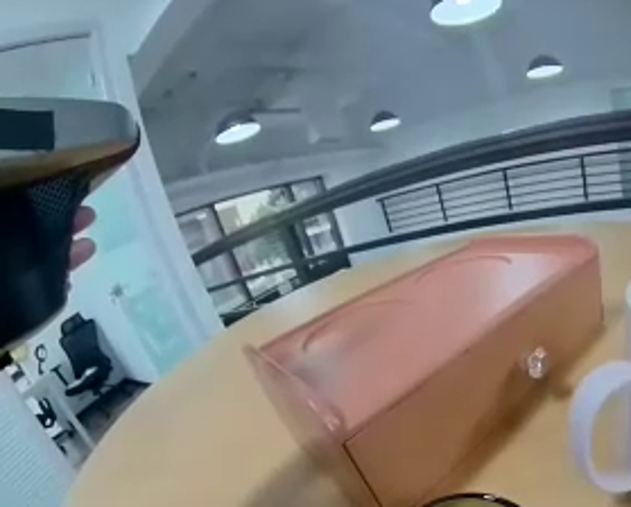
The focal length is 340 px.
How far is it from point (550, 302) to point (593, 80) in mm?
6179

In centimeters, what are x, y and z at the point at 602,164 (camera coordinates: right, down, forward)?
(409.0, -172.6, 414.8)

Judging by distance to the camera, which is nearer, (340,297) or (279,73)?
(340,297)

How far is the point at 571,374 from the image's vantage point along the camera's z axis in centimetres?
17.2

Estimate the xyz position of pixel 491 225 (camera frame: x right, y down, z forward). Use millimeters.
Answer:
(489, -105, 922)

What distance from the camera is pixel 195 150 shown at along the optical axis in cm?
502.9

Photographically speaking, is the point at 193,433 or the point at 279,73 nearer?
the point at 193,433

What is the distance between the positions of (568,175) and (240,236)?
5318mm

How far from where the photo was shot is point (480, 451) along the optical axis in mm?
149

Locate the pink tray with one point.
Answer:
[424, 365]

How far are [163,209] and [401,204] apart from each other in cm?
606.3

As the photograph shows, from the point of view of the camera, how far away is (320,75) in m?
5.46

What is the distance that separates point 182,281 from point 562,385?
6.347 ft

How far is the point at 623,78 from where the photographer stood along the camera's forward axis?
3870mm

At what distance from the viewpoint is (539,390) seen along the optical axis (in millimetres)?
172

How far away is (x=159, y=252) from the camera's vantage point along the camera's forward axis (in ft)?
6.18

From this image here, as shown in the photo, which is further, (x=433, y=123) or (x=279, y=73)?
(x=433, y=123)

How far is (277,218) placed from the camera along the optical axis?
1.55m
